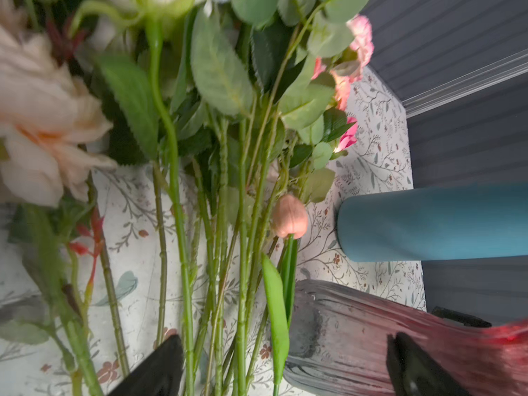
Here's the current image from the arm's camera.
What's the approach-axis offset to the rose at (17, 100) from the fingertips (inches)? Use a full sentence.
Ignoring sideways offset, the rose at (17, 100) is ahead of the fingertips along the tool axis by 1.3 in.
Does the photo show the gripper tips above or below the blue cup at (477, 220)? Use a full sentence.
The gripper tips appear below the blue cup at (477, 220) in the photo.
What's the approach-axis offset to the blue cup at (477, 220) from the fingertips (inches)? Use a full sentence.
Ignoring sideways offset, the blue cup at (477, 220) is ahead of the fingertips along the tool axis by 5.8 in.
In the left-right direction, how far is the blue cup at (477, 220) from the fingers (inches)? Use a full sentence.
The side-to-side move that centers the gripper on the blue cup at (477, 220) is 7.6 in right.
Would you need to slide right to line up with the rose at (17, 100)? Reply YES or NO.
NO
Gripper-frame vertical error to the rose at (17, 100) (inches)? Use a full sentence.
The up/down move of the end effector in its own frame that lines it up with the rose at (17, 100) is 3.3 in up.
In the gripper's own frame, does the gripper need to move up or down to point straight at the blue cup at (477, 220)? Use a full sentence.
For pointing at the blue cup at (477, 220), the required vertical shift in the gripper's frame is down.
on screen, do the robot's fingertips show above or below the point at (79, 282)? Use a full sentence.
The robot's fingertips appear below the point at (79, 282) in the image.
